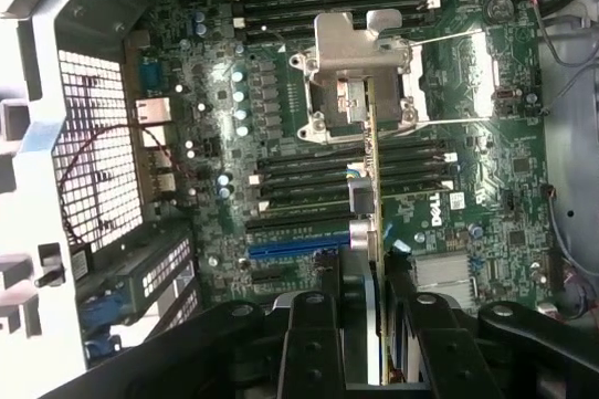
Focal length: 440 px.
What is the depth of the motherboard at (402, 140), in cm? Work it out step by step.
Real span: about 30.5 cm
Edge pixels: (146, 159), (543, 130)
Apparent span = sqrt((543 - 146)^2 + (159 - 130)^2) = 398 px
Depth = focal length * real span / apparent span = 440 * 30.5 / 398 = 33.7 cm
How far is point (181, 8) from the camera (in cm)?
32.9
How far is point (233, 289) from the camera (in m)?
0.345
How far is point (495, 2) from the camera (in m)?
0.329
